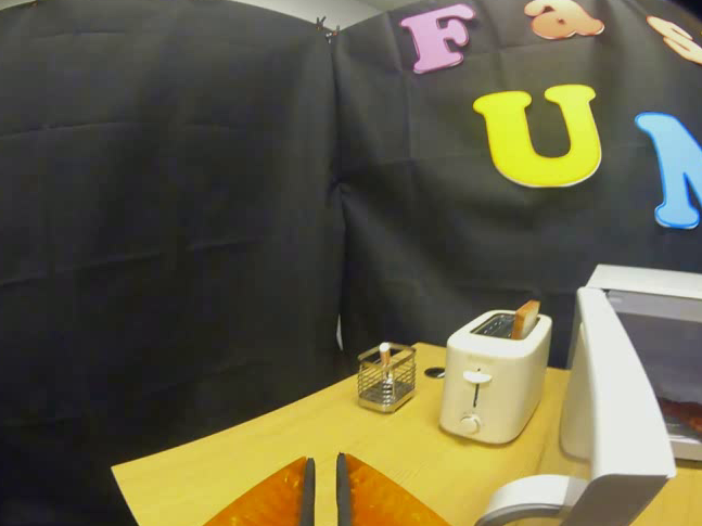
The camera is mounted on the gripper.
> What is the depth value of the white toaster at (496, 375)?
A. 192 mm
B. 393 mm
B
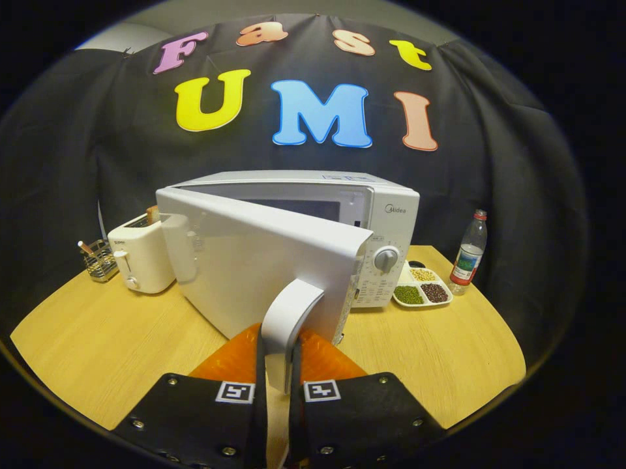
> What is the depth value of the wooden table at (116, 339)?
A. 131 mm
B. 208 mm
B
